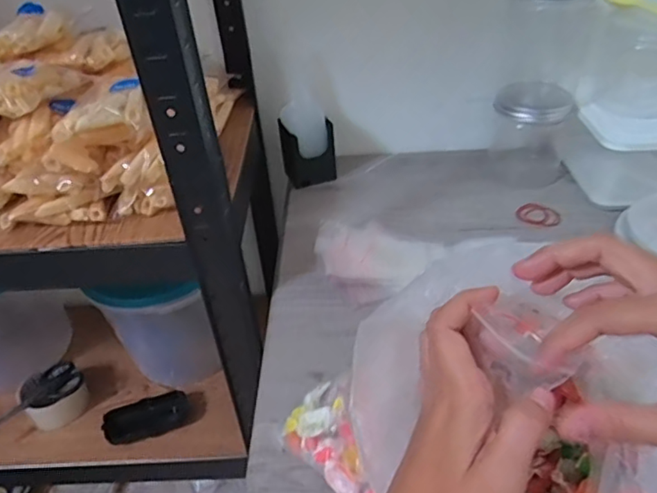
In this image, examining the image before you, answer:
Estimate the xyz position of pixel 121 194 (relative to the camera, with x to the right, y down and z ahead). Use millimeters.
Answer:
(-198, -50, 525)

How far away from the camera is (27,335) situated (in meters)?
0.854

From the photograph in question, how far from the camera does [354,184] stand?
0.722m

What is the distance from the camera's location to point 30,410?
0.771 metres

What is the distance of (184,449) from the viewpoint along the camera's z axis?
2.436 ft

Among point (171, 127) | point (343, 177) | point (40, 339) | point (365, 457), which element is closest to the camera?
point (365, 457)

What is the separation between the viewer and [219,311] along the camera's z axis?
0.554 m

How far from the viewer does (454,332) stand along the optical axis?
26.4cm

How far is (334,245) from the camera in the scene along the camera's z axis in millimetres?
549

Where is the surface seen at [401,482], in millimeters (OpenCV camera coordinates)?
(35, 113, 263)

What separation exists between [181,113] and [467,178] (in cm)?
41.3

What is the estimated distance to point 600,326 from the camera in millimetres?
234

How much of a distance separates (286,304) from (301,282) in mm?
31

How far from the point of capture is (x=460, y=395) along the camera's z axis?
0.256 m

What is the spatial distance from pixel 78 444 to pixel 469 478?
2.253ft

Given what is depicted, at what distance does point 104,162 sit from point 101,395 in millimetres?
456

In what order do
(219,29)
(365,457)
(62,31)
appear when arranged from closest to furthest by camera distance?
1. (365,457)
2. (62,31)
3. (219,29)

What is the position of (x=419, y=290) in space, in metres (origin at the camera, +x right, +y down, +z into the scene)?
(0.056, 0.027, 0.336)

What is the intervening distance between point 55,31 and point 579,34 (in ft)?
1.881

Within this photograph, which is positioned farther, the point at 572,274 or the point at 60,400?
the point at 60,400

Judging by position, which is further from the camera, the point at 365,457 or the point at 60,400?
the point at 60,400

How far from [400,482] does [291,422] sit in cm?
16.8

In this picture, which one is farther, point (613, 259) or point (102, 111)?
point (102, 111)
